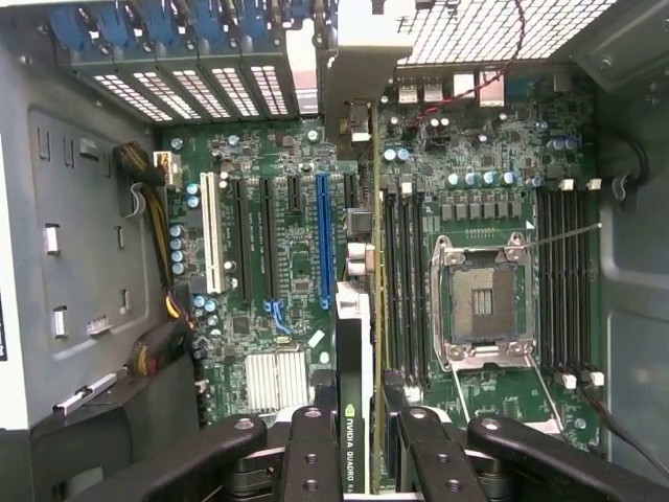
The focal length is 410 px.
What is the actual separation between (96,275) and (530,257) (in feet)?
0.955

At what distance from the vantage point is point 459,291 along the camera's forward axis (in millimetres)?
308

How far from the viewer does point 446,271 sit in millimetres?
308

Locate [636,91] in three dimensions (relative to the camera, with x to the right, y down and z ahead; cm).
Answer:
(19.4, -10.6, 26.2)

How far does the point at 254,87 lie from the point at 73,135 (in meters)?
0.098

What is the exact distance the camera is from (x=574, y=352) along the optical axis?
0.309 meters

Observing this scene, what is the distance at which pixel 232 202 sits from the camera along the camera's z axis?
303mm

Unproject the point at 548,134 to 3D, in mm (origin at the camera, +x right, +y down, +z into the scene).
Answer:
(161, -91, 306)

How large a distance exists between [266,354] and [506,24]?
26.0cm

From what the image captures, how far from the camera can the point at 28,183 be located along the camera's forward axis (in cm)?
17.3

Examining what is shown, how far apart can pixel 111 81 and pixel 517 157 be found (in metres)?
0.271

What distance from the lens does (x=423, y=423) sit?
0.340 feet

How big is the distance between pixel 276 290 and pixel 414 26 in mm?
189

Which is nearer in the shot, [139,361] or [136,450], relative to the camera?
[136,450]

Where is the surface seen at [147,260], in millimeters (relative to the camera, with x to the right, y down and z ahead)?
(-128, 3, 284)

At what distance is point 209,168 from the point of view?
0.994ft

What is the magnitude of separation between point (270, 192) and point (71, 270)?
14.0 centimetres

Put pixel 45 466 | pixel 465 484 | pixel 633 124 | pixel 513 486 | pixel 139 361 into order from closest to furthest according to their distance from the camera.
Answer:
pixel 465 484 → pixel 513 486 → pixel 45 466 → pixel 139 361 → pixel 633 124

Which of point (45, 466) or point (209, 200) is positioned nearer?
point (45, 466)

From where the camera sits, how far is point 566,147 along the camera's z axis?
30.4 cm

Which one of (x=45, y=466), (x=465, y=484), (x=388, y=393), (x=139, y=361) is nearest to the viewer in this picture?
(x=465, y=484)

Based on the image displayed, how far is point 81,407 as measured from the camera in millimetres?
192

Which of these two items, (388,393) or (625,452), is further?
(625,452)
